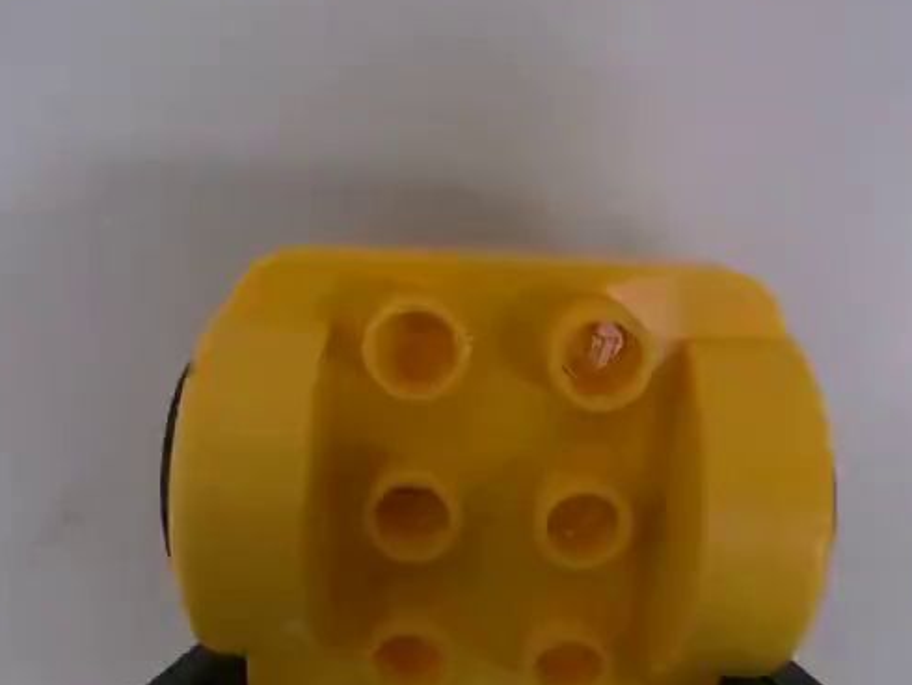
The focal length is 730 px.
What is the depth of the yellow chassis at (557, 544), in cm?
6.2
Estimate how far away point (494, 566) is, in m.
0.069
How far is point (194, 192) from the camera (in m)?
0.091
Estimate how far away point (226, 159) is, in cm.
9.0
